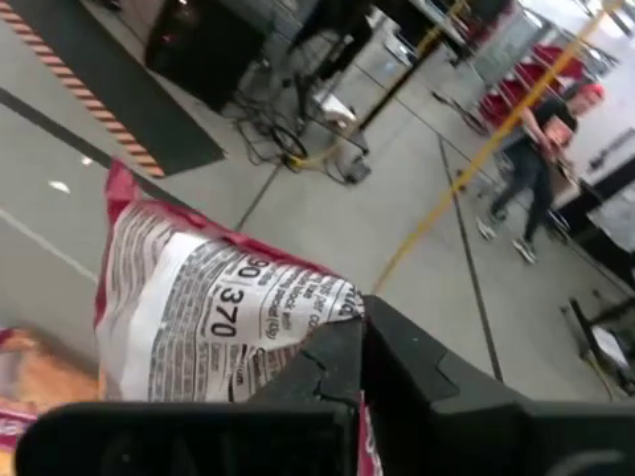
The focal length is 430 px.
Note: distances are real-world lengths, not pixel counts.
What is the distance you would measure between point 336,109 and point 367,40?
1.519 ft

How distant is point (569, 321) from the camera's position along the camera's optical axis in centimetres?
333.2

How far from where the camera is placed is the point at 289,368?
6.7 cm

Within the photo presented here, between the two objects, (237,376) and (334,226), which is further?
(334,226)

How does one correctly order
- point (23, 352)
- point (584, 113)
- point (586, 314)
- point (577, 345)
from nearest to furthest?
point (23, 352) < point (577, 345) < point (586, 314) < point (584, 113)

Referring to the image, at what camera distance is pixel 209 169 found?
183.4cm

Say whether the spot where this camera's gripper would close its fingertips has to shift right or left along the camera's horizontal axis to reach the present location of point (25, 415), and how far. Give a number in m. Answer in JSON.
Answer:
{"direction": "left", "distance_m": 0.143}

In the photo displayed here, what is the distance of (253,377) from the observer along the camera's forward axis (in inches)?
3.84

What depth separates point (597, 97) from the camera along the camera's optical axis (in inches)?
157.70

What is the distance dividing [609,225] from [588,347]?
1.44 meters

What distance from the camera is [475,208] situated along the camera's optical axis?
12.168 ft

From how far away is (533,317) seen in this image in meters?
2.96

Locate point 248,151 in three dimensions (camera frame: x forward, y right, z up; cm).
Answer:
(210.9, -34.3, 42.7)

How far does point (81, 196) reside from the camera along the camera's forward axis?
1.34 meters

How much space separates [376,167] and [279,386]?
297.5 centimetres

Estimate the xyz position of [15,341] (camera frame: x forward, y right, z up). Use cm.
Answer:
(21.9, -15.7, -5.4)

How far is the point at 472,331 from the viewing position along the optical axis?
2.37m

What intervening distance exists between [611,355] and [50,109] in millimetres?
3545

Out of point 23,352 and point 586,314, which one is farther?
point 586,314

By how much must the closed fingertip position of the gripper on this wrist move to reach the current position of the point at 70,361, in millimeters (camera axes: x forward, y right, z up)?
(118, -142, -47)

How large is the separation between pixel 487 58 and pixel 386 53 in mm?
2143

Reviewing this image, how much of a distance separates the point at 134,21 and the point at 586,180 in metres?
4.09

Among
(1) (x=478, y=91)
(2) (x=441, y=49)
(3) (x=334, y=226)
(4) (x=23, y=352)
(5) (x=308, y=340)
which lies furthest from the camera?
(1) (x=478, y=91)

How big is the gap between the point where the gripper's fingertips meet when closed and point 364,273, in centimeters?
196.1

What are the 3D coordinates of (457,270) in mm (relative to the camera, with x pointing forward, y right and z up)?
(2747, 894, -208)

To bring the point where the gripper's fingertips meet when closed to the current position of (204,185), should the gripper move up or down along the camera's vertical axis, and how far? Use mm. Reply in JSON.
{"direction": "up", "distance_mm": 232}
